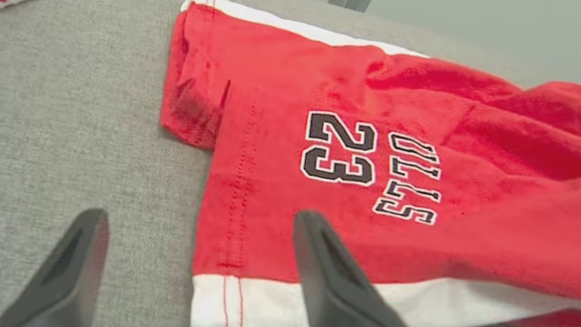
What's the depth to pixel [139, 309] in centimetres? Just the number. 14.7
is pixel [576, 240] further away than 30 centimetres from cam No
depth of pixel [221, 111]
[centimetres] Just the number. 20.7
